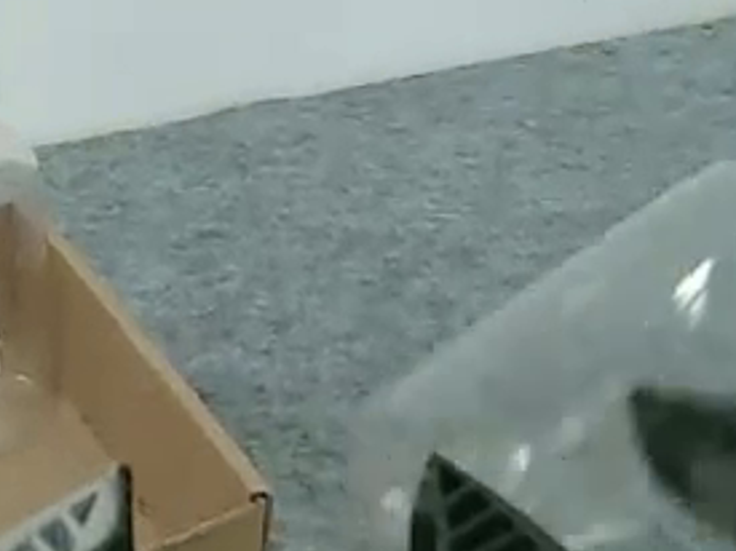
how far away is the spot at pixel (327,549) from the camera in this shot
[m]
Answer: 0.342m
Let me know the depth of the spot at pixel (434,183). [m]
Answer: 0.522m
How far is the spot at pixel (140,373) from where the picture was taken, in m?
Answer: 0.335m
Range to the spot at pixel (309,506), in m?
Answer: 0.358m
